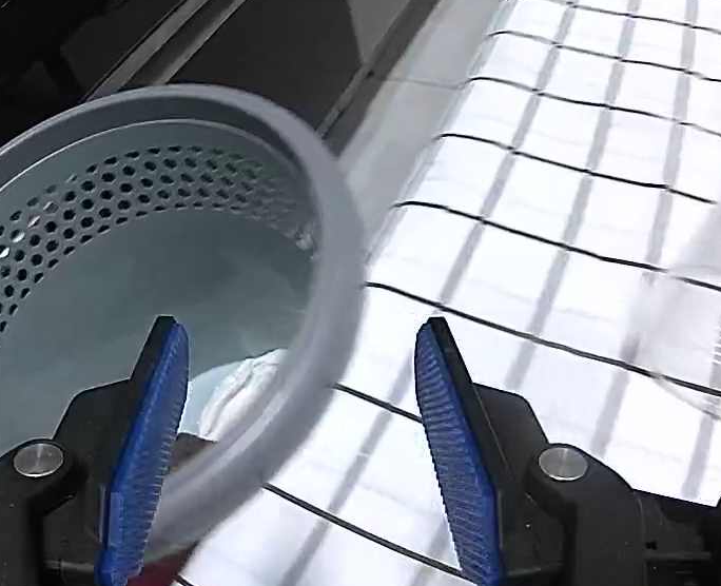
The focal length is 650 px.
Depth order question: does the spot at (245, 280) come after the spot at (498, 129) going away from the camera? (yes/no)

yes

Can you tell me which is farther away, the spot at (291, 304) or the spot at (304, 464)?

the spot at (291, 304)

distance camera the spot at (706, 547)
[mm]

72 millimeters

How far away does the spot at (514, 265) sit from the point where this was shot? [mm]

268 millimeters

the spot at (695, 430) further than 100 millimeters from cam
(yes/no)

yes

